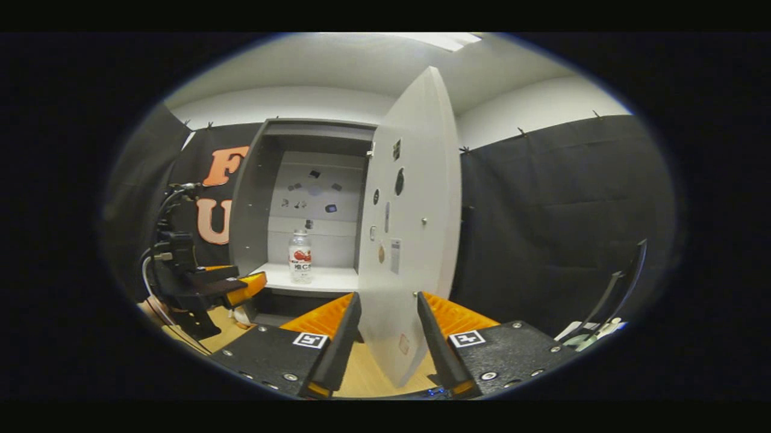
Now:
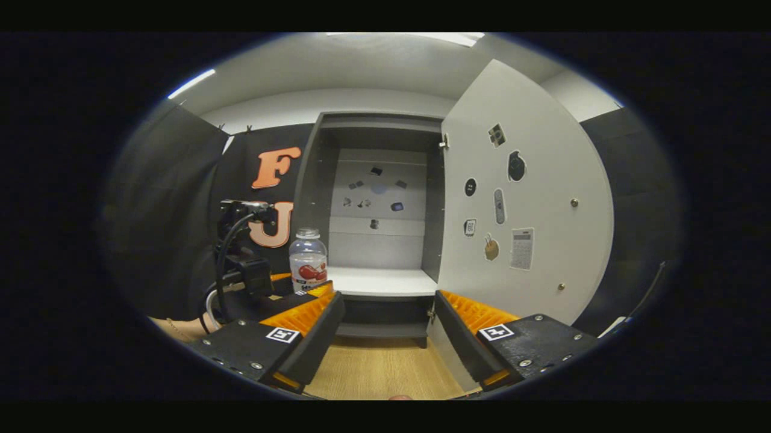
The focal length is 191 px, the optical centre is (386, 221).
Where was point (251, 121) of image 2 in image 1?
[213, 117]
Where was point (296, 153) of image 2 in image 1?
[246, 152]
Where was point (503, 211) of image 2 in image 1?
[388, 222]
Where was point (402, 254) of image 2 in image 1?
[334, 253]
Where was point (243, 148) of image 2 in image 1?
[200, 144]
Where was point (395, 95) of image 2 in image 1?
[351, 97]
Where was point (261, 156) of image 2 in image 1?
[215, 154]
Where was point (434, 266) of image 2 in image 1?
[358, 265]
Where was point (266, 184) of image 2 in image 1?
[215, 182]
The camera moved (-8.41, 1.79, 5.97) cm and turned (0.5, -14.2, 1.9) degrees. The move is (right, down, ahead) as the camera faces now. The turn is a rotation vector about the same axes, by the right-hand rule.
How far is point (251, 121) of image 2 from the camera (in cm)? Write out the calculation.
In image 1: (213, 117)
Lens distortion: too large to triangulate
Estimated depth ~ 108.9 cm
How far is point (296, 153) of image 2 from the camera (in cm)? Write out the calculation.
In image 1: (246, 152)
Lens distortion: too large to triangulate
Estimated depth ~ 95.7 cm
